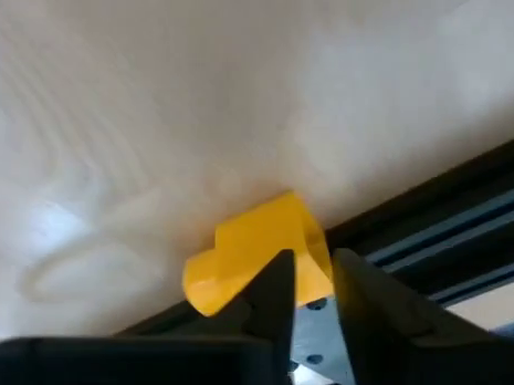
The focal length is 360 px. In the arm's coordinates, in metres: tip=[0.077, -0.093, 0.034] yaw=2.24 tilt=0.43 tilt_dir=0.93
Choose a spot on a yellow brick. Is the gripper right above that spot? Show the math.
Yellow brick: pixel (255, 257)
Where the gripper would land: (299, 202)
Offset right in the image: about -0.017 m
Offset up in the image: about -0.012 m
Image right, in the arm's axes = (cos(yaw), sin(yaw)) = (cos(2.24), sin(2.24)) = (-0.620, 0.784)
Image up, in the arm's axes = (-sin(yaw), cos(yaw)) = (-0.784, -0.620)
Move = offset right * image right + offset up * image up = -0.017 * (-0.620, 0.784) + (-0.012) * (-0.784, -0.620) = (0.020, -0.006) m
Target = tip + move = (0.077, -0.093) + (0.020, -0.006) = (0.097, -0.099) m
Distance to move = sqrt(0.020^2 + (-0.006)^2) = 0.021 m
Lined up (within 0.02 m)? 0.021 >= 0.02, so no
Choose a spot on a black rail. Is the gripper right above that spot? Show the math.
Black rail: pixel (475, 226)
Where the gripper would land: (299, 202)
Offset right in the image: about 0.067 m
Offset up in the image: about -0.012 m
Image right, in the arm's axes = (cos(yaw), sin(yaw)) = (cos(2.24), sin(2.24)) = (-0.620, 0.784)
Image up, in the arm's axes = (-sin(yaw), cos(yaw)) = (-0.784, -0.620)
Move = offset right * image right + offset up * image up = 0.067 * (-0.620, 0.784) + (-0.012) * (-0.784, -0.620) = (-0.032, 0.060) m
Target = tip + move = (0.077, -0.093) + (-0.032, 0.060) = (0.045, -0.033) m
Distance to move = sqrt((-0.032)^2 + 0.060^2) = 0.068 m
Lined up (within 0.02 m)? 0.068 >= 0.02, so no
